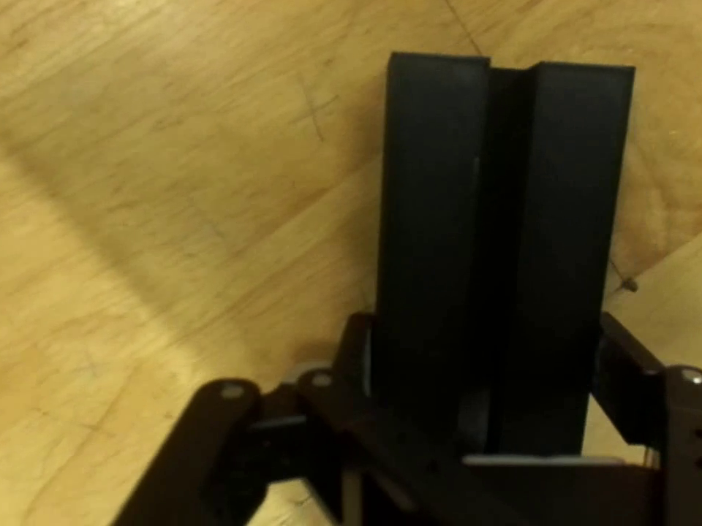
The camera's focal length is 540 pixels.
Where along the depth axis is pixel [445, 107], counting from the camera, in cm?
12.8 centimeters
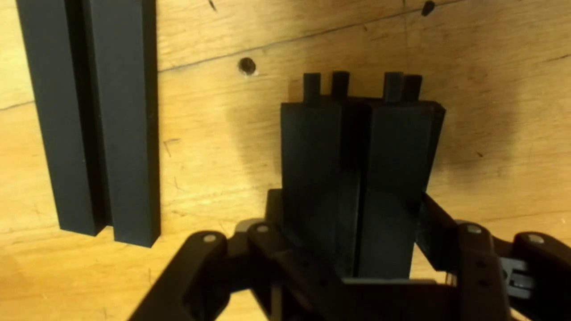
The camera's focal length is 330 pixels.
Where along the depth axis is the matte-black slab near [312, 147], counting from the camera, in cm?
14.3 centimeters
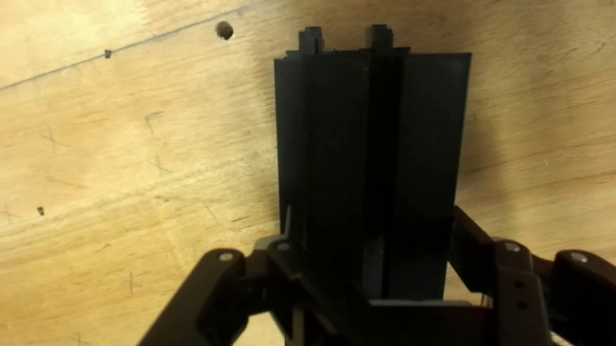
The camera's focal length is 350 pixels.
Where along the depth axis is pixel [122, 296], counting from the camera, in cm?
24.3 centimeters
